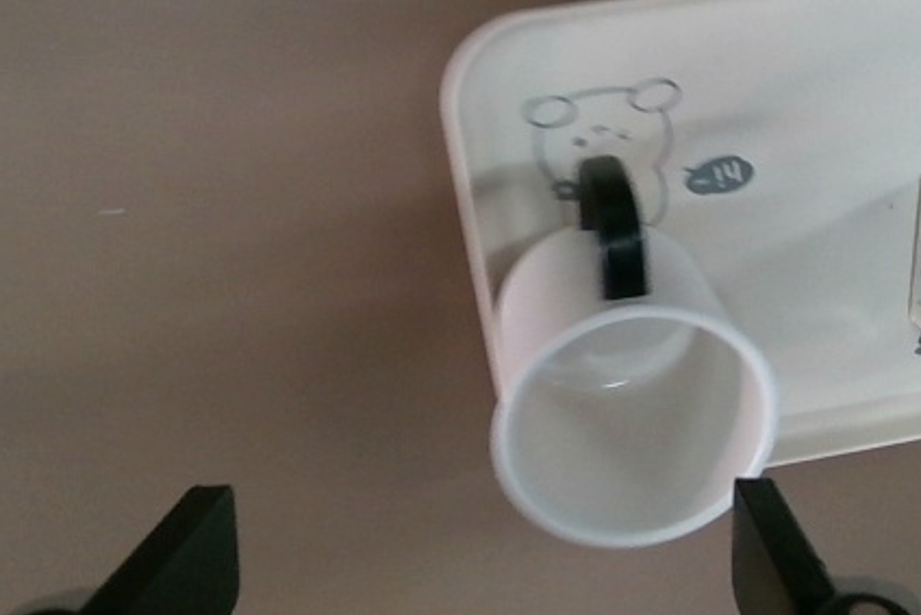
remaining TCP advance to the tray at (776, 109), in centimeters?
The fingertips would come level with the tray at (776, 109) after a forward move of 18.0 cm.
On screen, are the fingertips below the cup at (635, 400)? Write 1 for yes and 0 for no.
1.
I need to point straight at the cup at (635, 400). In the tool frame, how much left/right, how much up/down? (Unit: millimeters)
The sideways and vertical offset from the gripper's axis to the cup at (635, 400) is 50 mm right and 50 mm down.
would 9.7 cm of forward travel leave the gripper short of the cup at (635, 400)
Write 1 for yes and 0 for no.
1
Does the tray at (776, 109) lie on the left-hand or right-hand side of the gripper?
Aligning the TCP with the tray at (776, 109) requires a shift to the right.
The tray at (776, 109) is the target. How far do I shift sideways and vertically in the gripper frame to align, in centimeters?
In the gripper's frame, pointing the fingers straight at the tray at (776, 109) calls for a shift of 10.3 cm right and 7.6 cm up.
